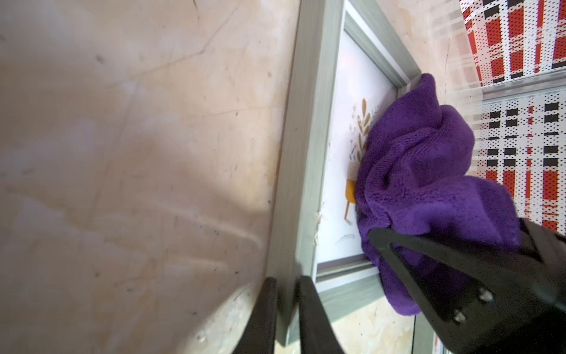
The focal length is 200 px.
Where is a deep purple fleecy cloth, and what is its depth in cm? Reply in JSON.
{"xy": [417, 196], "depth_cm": 11.7}
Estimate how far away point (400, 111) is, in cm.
16.0
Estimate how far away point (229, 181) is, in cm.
9.1
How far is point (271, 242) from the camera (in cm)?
10.7
